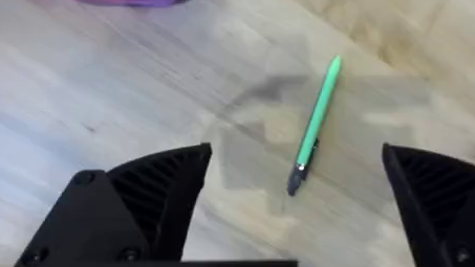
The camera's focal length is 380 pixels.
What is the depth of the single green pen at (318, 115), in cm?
38.0
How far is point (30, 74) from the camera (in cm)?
36.2
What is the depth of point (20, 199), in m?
0.371
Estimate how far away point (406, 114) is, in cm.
39.2
